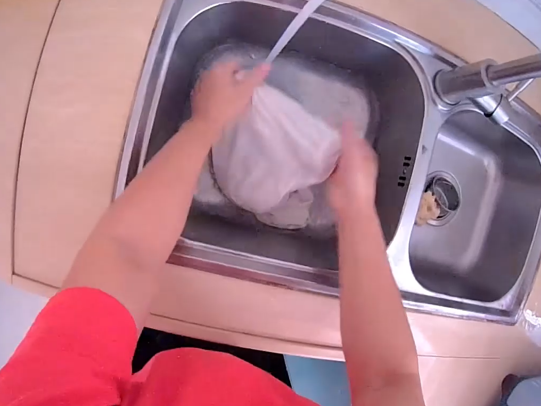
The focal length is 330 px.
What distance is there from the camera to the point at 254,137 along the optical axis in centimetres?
46.8

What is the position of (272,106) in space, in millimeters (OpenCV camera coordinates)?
(4, -131, 431)

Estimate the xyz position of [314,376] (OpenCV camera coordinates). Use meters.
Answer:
(0.142, 0.526, 0.891)

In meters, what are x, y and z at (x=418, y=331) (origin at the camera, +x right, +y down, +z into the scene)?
(0.240, 0.197, 0.452)

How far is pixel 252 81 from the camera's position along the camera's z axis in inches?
17.09

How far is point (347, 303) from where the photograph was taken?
354mm

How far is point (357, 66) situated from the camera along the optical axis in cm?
53.3

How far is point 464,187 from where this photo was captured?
58.9 centimetres

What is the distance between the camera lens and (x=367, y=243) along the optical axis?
0.360m

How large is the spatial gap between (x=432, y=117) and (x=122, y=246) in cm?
42.3

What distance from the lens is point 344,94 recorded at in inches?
21.38

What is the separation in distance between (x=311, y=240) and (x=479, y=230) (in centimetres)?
36.6

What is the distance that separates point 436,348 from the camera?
45.7 centimetres

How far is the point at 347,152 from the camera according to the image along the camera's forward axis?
39.9cm

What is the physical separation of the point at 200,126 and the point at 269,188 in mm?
148
